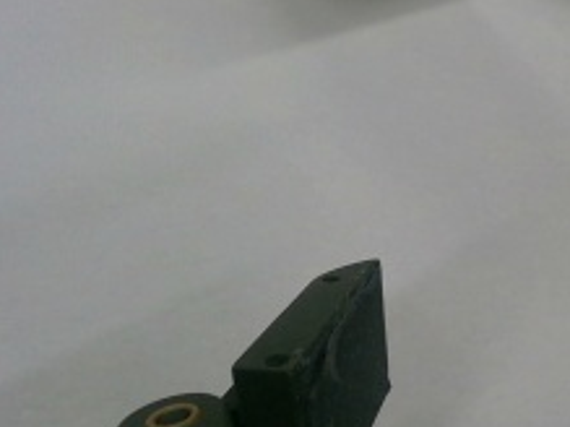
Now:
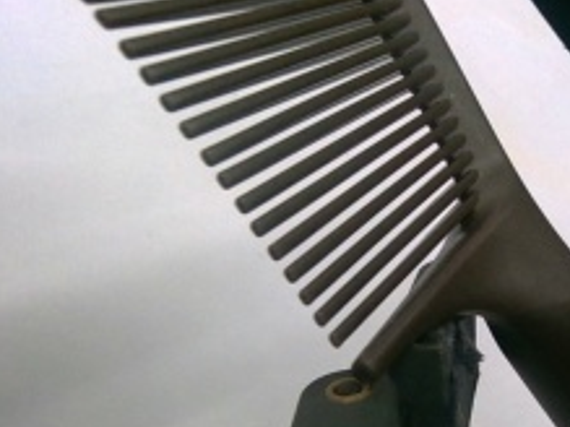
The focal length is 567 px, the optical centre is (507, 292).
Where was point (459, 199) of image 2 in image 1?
out of view
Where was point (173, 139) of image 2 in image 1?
out of view
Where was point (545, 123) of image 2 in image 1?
out of view
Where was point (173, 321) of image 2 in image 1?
out of view
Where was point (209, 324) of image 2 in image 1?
out of view
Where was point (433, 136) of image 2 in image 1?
out of view
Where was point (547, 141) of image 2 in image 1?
out of view
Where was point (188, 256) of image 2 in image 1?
out of view
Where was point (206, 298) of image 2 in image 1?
out of view
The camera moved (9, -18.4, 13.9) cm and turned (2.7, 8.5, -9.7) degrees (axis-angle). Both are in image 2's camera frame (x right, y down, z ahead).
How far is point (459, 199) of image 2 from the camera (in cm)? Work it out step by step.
In image 1: out of view, so can't triangulate
Estimated depth ~ 8.7 cm
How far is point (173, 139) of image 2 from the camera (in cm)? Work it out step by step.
In image 1: out of view, so can't triangulate
Estimated depth ~ 20.0 cm
